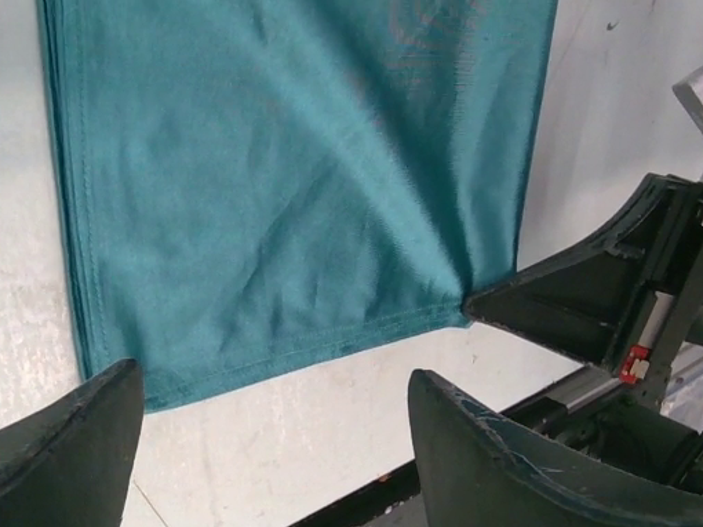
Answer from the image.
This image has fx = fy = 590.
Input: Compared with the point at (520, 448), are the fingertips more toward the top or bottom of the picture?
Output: Top
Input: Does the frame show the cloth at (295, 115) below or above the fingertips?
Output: Above
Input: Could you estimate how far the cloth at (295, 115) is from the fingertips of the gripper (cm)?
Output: About 13.9 cm
